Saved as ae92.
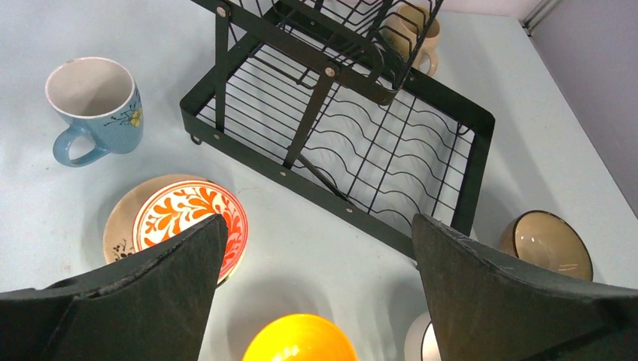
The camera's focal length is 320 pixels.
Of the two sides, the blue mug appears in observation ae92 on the left.
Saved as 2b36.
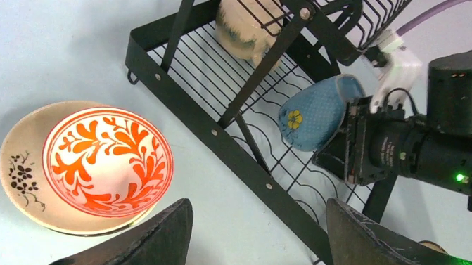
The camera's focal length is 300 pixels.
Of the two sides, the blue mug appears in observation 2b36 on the right.
